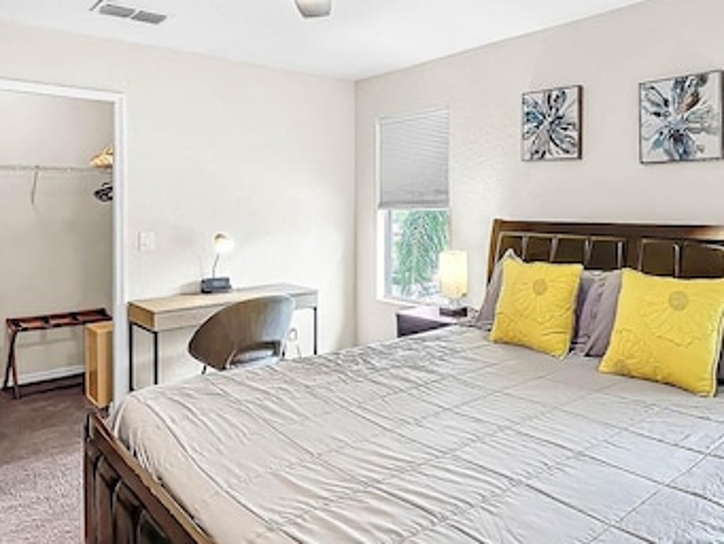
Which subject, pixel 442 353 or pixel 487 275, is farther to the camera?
pixel 487 275

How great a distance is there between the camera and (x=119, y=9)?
378cm

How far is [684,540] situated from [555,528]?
0.94 ft

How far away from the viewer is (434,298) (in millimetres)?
4982

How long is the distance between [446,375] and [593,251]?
125 centimetres

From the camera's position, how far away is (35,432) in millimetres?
4716

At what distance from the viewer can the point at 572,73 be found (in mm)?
3534

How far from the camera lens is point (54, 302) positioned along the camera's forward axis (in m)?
6.02

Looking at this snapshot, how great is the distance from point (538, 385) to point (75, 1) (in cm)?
323

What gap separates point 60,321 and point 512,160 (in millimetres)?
3937

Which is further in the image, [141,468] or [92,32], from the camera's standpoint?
[92,32]

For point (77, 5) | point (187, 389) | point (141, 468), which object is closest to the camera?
point (141, 468)

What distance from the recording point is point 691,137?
2.90 meters

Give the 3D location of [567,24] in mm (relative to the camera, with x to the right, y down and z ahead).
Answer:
(1278, -1537, 3519)

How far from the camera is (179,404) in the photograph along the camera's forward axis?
244cm

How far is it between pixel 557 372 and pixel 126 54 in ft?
11.9

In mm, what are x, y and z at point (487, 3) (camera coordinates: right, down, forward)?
(710, -1516, 3270)

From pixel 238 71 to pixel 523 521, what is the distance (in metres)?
4.32

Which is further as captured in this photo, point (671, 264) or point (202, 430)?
point (671, 264)

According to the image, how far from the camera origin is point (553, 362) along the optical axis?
9.07 ft

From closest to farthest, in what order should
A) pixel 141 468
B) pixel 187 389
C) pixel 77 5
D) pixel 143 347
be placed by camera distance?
pixel 141 468 < pixel 187 389 < pixel 77 5 < pixel 143 347

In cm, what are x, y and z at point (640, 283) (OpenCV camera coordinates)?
(125, 5, 257)

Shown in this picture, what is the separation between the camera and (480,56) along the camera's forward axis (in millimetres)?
4159
